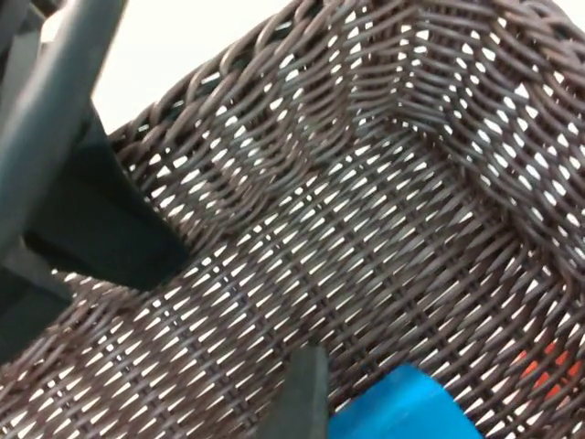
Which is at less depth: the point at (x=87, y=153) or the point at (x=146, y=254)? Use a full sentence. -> Comparing how far the point at (x=87, y=153) and the point at (x=146, y=254) are from the camera, the nearer is the point at (x=87, y=153).
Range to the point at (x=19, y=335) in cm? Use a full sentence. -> Seen from the camera, the point at (x=19, y=335) lies at a depth of 11 centimetres.
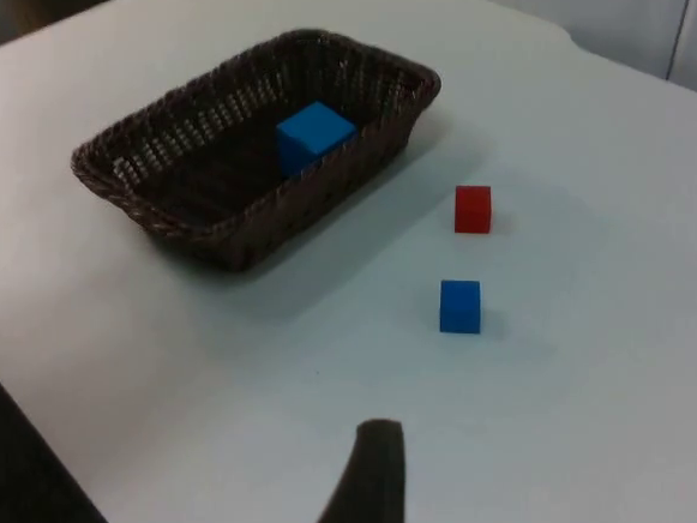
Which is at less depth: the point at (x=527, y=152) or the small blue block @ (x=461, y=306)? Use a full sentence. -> Comparing how far the point at (x=527, y=152) and the small blue block @ (x=461, y=306) are from the camera, the nearer is the small blue block @ (x=461, y=306).
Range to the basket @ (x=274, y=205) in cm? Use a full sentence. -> Seen from the camera, the basket @ (x=274, y=205) lies at a depth of 54 centimetres.
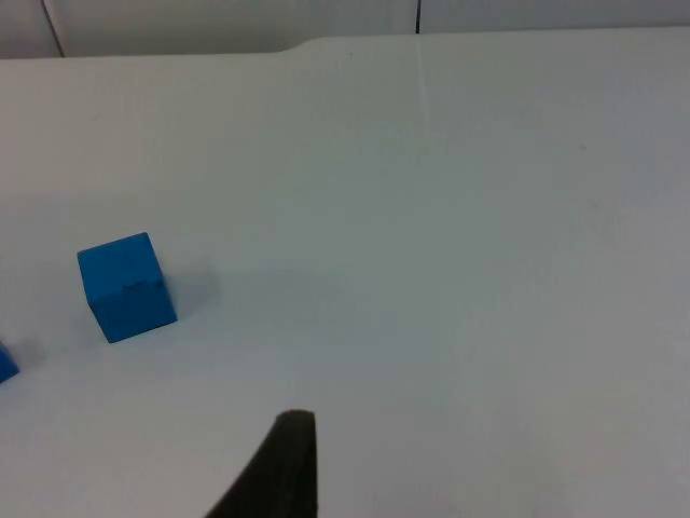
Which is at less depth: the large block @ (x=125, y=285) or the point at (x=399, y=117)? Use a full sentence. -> Comparing how far the large block @ (x=125, y=285) and the point at (x=399, y=117) are from the camera, the nearer is the large block @ (x=125, y=285).
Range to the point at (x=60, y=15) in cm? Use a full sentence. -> Seen from the camera, the point at (x=60, y=15) lies at a depth of 71 centimetres.
